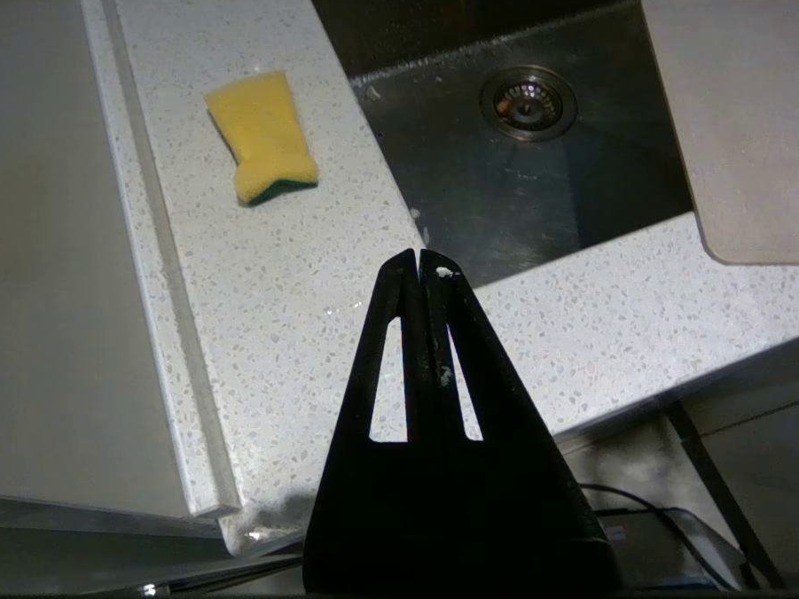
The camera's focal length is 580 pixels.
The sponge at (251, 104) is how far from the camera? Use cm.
Its depth is about 40.2 centimetres.
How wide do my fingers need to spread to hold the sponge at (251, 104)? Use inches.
It measures about 1.9 inches.
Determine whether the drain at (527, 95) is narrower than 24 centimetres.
Yes
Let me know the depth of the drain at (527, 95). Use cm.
Somewhere near 71.8 centimetres.
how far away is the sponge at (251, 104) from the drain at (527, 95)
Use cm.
They're about 43.7 centimetres apart.
